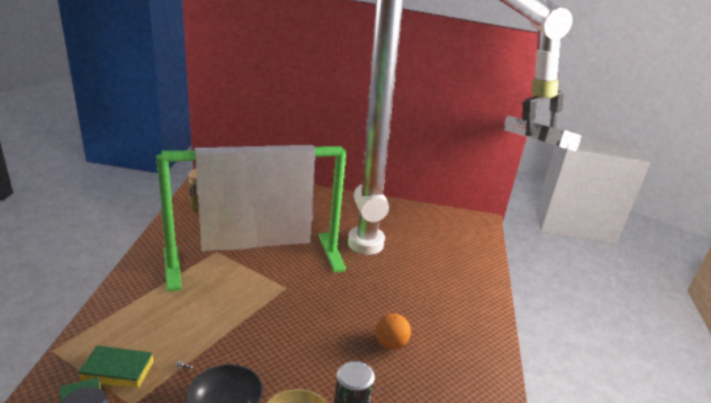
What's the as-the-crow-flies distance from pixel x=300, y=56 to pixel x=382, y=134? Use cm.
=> around 40 centimetres
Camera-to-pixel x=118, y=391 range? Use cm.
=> around 110 centimetres
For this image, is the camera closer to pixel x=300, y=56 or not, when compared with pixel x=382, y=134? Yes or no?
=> no
